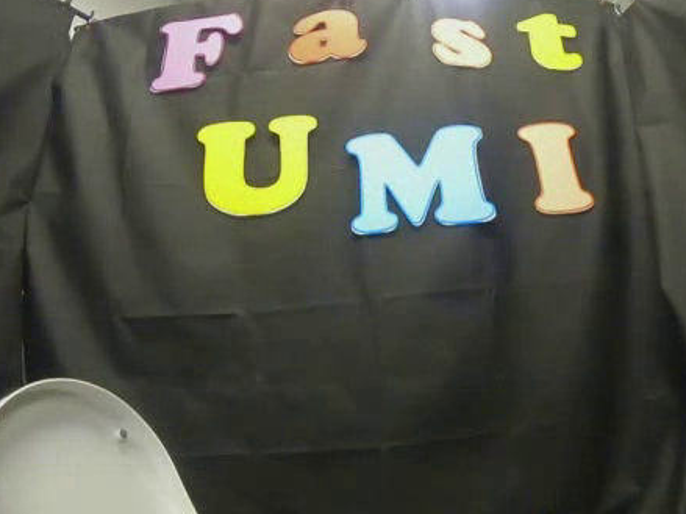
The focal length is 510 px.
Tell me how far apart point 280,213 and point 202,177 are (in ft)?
0.919

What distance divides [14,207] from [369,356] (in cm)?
113.7

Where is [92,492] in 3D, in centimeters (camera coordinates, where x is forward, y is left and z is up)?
(48.6, 30.5, -29.5)

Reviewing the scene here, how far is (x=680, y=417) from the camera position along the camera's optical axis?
91.9 cm

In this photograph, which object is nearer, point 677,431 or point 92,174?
point 677,431

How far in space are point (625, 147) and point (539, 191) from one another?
0.993 ft

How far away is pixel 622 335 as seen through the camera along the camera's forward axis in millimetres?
1105

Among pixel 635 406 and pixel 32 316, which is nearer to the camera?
pixel 635 406

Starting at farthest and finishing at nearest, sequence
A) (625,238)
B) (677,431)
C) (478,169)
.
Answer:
(478,169) > (625,238) > (677,431)

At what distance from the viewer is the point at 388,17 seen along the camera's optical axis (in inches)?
61.63

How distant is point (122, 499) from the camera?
0.524 meters

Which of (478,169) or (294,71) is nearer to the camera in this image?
(478,169)

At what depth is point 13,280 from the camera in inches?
47.72

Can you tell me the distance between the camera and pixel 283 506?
1.077 metres

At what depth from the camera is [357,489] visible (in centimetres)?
107.1

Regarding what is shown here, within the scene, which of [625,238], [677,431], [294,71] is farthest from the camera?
[294,71]

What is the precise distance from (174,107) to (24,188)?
54.9 centimetres

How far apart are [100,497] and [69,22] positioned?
6.614 feet

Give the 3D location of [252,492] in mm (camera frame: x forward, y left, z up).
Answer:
(1091, 237, -632)

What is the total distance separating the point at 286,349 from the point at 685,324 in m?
0.924

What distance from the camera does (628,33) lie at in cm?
129.8

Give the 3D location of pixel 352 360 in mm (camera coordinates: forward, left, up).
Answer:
(1169, -19, -273)

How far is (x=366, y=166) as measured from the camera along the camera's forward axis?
136.1cm
